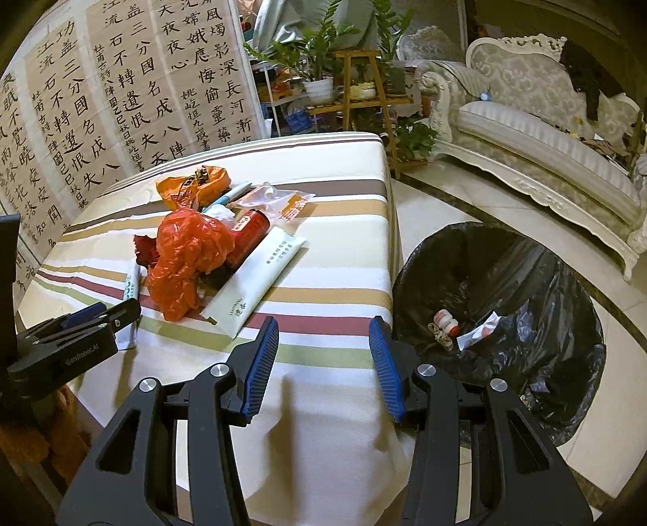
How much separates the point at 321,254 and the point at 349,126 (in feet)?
3.838

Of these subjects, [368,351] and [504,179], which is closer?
[368,351]

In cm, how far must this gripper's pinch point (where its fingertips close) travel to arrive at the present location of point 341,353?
1.6

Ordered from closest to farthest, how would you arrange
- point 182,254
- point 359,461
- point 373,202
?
point 359,461 < point 182,254 < point 373,202

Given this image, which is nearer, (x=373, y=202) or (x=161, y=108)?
(x=373, y=202)

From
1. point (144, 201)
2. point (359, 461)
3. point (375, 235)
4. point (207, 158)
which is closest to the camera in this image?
point (359, 461)

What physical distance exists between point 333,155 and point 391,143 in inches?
44.55

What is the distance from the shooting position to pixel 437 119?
1.251 m

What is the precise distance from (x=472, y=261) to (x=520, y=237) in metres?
0.080

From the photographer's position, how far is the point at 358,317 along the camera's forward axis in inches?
5.65

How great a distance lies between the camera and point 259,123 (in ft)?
3.278

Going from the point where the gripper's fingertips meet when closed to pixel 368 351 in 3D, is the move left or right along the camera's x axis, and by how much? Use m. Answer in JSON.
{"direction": "right", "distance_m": 0.023}

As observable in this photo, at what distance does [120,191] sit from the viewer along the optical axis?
1.366 feet

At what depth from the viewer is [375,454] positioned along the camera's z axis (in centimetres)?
9.1

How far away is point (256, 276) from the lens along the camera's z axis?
168mm

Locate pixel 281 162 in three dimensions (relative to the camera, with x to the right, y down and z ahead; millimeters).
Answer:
(-57, -132, 313)

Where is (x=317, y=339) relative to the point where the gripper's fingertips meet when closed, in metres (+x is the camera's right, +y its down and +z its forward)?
(-0.005, 0.008, 0.009)

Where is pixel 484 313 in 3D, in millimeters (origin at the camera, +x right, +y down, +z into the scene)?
(217, 71, 283)

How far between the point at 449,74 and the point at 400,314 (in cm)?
152.2

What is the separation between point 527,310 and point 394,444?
0.269m

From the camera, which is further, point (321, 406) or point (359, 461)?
point (321, 406)

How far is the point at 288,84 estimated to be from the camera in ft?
3.804

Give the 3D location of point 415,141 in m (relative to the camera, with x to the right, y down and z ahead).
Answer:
(0.508, -0.667, 1.219)

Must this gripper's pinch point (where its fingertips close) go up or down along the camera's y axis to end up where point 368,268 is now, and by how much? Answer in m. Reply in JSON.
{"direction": "up", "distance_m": 0.032}

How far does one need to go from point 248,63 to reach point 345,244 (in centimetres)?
108.6

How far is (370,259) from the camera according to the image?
0.174 m

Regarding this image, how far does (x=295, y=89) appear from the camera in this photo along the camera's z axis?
46.34 inches
